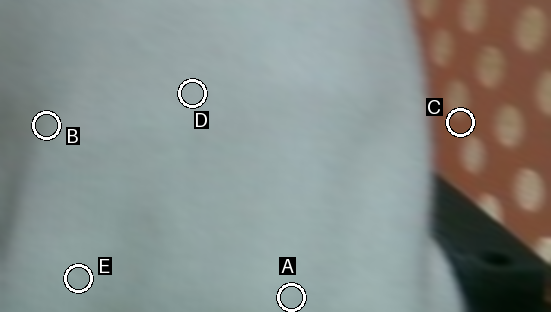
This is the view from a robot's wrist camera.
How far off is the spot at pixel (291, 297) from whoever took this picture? 5.6 cm.
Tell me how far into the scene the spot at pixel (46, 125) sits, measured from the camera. 6.1 cm.
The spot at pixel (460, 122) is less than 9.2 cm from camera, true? No.
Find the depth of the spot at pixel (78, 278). 5.5 cm.
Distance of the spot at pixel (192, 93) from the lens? 6.0 cm.
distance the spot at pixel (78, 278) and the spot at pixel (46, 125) 1.5 cm.
